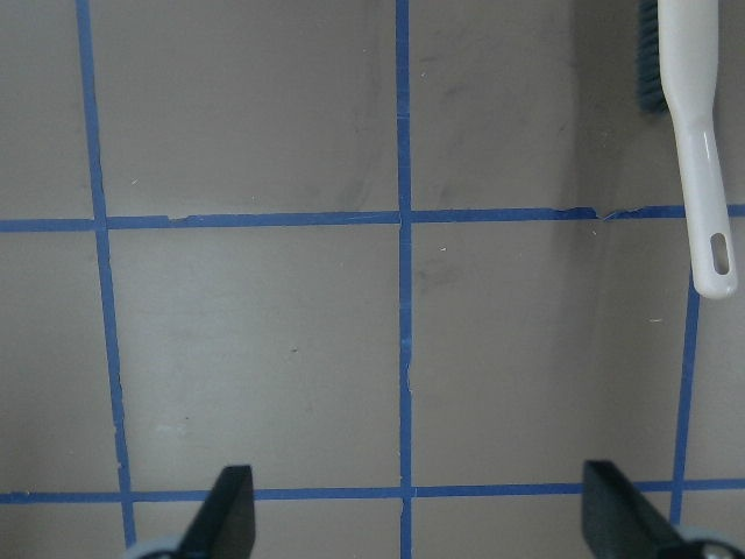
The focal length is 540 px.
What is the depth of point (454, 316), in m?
0.45
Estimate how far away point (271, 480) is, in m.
0.47
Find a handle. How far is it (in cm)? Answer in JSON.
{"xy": [710, 235], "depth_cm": 35.8}
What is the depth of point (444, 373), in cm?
45.6
